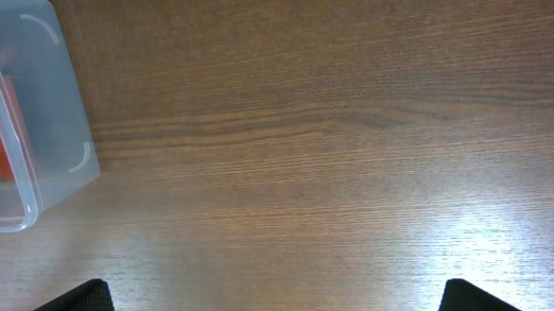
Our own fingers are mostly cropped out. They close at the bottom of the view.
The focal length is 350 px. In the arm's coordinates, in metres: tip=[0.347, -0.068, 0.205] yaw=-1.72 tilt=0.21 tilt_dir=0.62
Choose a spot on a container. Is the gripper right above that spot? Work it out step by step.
Container: pixel (4, 19)
Spot straight below the gripper: (309, 143)
Gap right in the image ≈ -0.217 m
Gap up in the image ≈ 0.096 m
Image right, in the arm's axes = (cos(yaw), sin(yaw)) = (cos(-1.72), sin(-1.72)) = (-0.149, -0.989)
Image up, in the arm's axes = (-sin(yaw), cos(yaw)) = (0.989, -0.149)
Move = gap right × image right + gap up × image up = -0.217 × (-0.149, -0.989) + 0.096 × (0.989, -0.149) = (0.127, 0.200) m
New position = tip + move = (0.347, -0.068) + (0.127, 0.200) = (0.474, 0.132) m
Length of the move = √(0.127² + 0.200²) = 0.237 m
Lined up (within 0.02 m)? 0.237 ≥ 0.02, so no
